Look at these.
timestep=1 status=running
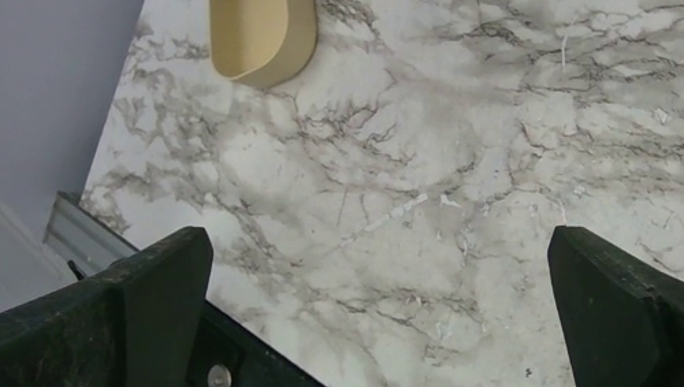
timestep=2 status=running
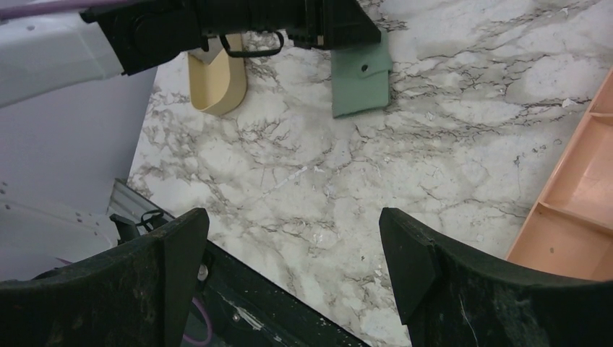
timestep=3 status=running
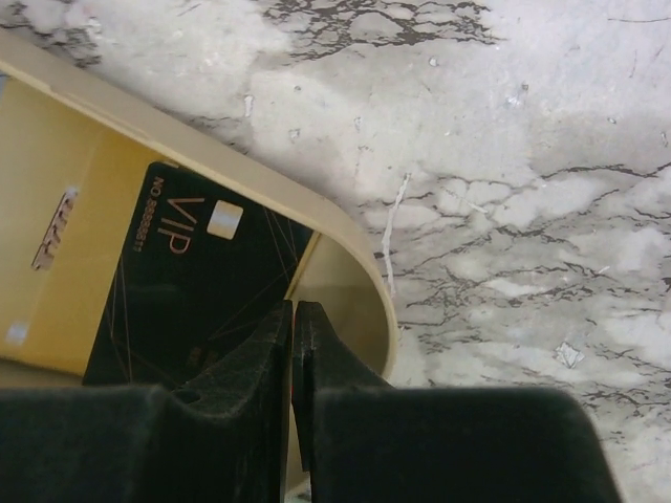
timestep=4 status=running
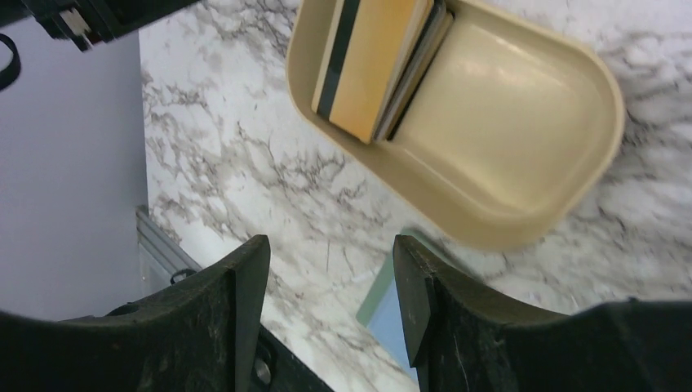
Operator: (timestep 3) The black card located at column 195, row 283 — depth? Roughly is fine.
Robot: 15 cm
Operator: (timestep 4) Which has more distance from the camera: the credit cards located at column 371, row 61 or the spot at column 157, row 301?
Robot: the credit cards located at column 371, row 61
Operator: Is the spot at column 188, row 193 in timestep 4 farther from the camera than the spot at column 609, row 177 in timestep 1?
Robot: yes
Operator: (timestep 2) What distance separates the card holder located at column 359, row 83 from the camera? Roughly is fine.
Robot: 40 cm
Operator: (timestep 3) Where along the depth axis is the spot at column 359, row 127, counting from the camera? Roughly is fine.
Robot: 15 cm
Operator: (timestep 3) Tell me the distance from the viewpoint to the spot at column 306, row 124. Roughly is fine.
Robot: 15 cm
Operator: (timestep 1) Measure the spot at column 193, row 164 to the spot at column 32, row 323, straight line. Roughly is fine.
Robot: 55 cm
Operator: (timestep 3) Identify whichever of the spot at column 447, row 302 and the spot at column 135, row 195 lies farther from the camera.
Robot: the spot at column 447, row 302
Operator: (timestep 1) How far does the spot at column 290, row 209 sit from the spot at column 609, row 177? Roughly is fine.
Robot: 28 cm
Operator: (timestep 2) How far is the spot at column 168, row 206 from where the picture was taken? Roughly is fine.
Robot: 62 cm
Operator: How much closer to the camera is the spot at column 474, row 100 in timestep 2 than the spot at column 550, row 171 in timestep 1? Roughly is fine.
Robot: 5 cm
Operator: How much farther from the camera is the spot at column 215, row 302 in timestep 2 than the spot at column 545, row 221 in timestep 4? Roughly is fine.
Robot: 34 cm
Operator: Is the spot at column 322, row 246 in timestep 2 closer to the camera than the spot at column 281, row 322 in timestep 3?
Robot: no
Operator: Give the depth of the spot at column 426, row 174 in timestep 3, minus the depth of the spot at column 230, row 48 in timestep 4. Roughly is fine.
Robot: -20 cm
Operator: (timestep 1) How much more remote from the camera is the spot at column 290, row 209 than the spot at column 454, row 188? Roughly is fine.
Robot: 10 cm
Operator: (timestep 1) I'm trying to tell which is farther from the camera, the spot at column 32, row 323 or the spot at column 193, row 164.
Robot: the spot at column 193, row 164
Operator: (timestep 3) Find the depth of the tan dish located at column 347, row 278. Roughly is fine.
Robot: 16 cm
